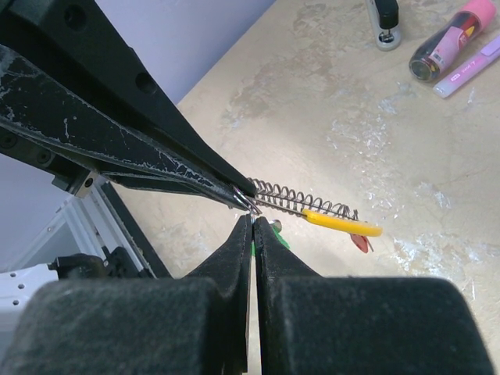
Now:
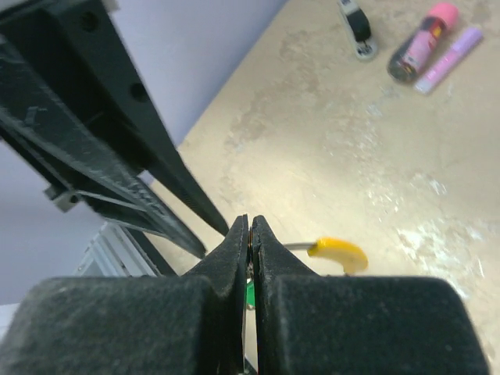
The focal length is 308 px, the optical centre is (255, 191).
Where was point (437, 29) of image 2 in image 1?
[471, 28]
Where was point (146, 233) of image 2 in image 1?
[124, 200]
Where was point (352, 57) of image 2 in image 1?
[372, 43]
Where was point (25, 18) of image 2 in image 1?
moved
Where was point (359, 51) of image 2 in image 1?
[380, 38]
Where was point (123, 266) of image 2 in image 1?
[97, 234]
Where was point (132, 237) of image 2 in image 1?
[109, 202]
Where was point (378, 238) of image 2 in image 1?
[372, 244]
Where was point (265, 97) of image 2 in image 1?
[271, 72]
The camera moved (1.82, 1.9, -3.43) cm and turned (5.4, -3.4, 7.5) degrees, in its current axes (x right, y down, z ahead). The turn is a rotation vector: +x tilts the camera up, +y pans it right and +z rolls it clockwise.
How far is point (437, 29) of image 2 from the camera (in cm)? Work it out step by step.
Same point in image 1: (471, 28)
Lens distortion: small
Without the rotation = (471, 28) rotated by (-5.4, 3.4, -7.5) degrees = (466, 30)
Shift in x = 466 - 437 = 29 px
Pixels from centre = 466 - 255 = 211 px
Depth = (focal length * move right - pixels from centre * move ahead) / shift = (308 * 1.82 - 211 * (-3.43)) / 29 = (560.56 - (-723.73)) / 29 = 1284.29 / 29 = 44.3 cm
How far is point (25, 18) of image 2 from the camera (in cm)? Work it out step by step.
Same point in image 1: it moved, so can't triangulate
Depth by eye ≈ 12.0 cm
